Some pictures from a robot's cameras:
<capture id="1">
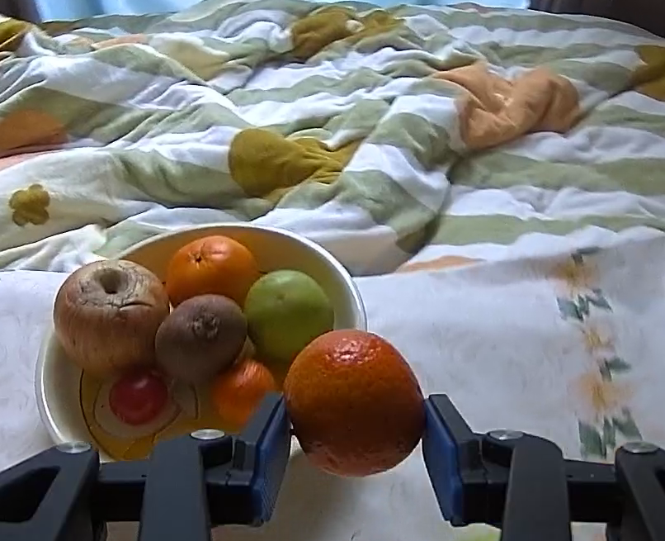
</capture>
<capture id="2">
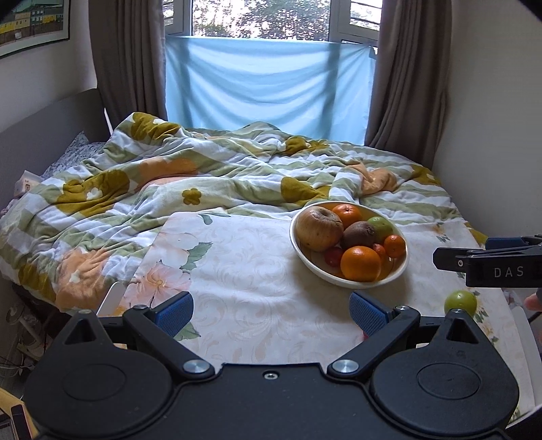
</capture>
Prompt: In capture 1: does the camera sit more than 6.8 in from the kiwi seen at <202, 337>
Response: yes

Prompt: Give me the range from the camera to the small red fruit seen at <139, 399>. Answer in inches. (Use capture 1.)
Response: The photo places the small red fruit seen at <139, 399> at a depth of 12.7 in.

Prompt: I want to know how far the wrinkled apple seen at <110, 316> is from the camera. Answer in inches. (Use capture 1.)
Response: From the lens, the wrinkled apple seen at <110, 316> is about 12.4 in away.

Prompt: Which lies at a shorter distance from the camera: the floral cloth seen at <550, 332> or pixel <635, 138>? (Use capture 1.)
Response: Between pixel <635, 138> and the floral cloth seen at <550, 332>, the nearer to the camera turns out to be the floral cloth seen at <550, 332>.

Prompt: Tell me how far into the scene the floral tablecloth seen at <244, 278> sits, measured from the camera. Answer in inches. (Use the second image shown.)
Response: The camera sees the floral tablecloth seen at <244, 278> at a depth of 13.9 in.

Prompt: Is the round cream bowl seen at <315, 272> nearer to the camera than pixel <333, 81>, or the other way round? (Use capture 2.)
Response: In the depth comparison of pixel <333, 81> and the round cream bowl seen at <315, 272>, the closer one is the round cream bowl seen at <315, 272>.

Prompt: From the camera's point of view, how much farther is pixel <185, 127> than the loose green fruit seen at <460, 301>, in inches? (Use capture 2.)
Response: The additional distance from the camera to pixel <185, 127>, beyond the loose green fruit seen at <460, 301>, is 48.4 in.

